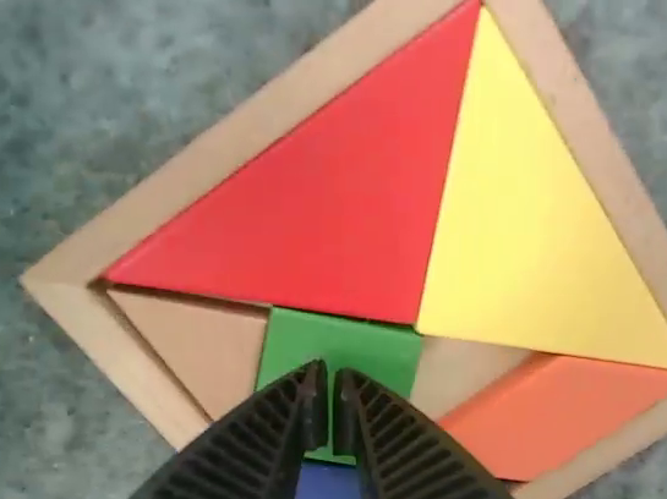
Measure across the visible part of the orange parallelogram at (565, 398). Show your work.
Actual size ≈ 2.7 cm
Endpoints: (536, 354), (594, 443)
Size in pixels = √((594 - 536)² + (443 - 354)²) = 106 px
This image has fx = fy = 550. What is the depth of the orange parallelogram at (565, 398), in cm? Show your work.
Depth = focal length × actual size / size in pixels = 550 × 2.7 / 106 = 14.0 cm
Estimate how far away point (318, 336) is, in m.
0.12
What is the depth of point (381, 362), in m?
0.13
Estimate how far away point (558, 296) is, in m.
0.13
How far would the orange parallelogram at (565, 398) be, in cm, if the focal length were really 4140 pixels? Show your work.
Depth = focal length × actual size / size in pixels = 4140 × 2.7 / 106 = 105.5 cm
